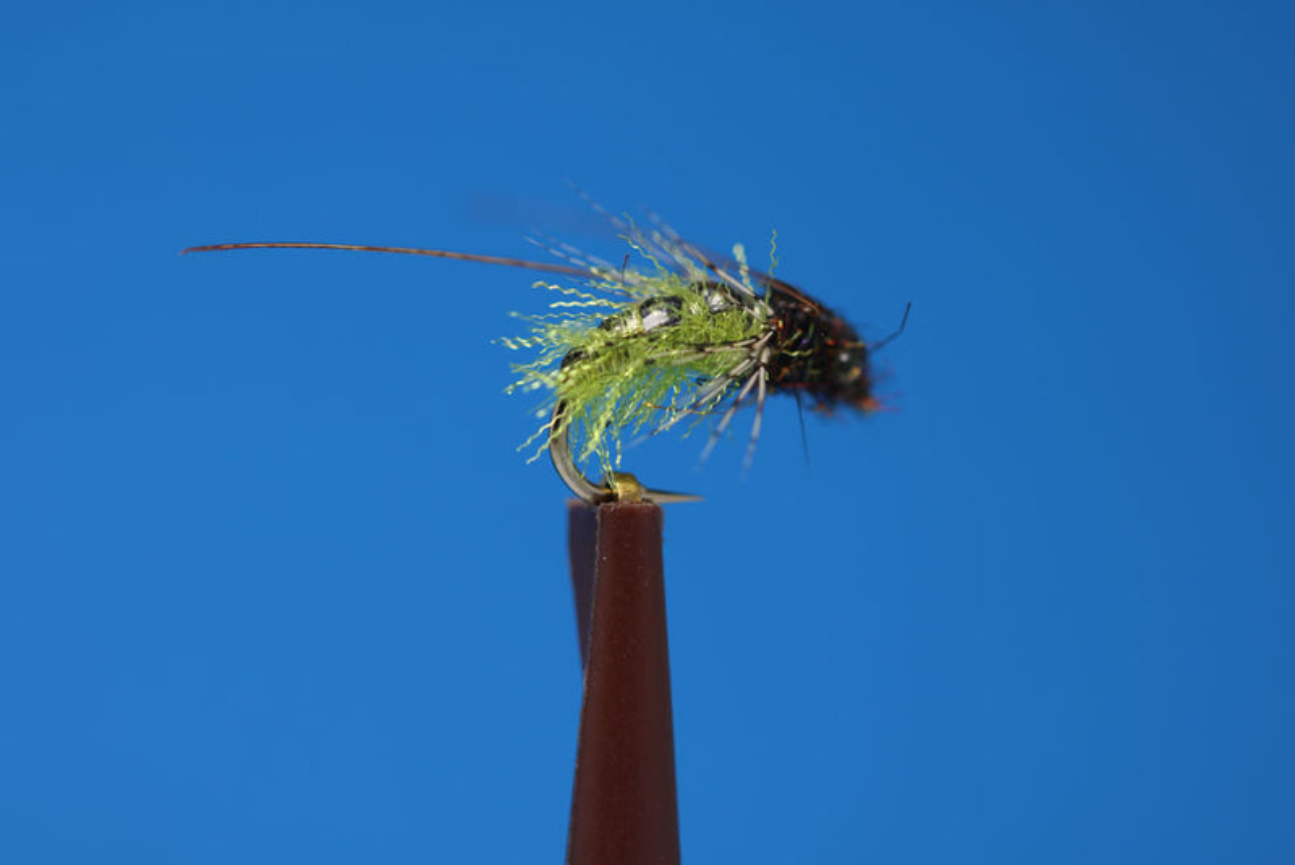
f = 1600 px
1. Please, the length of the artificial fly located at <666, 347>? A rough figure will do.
about 3 cm
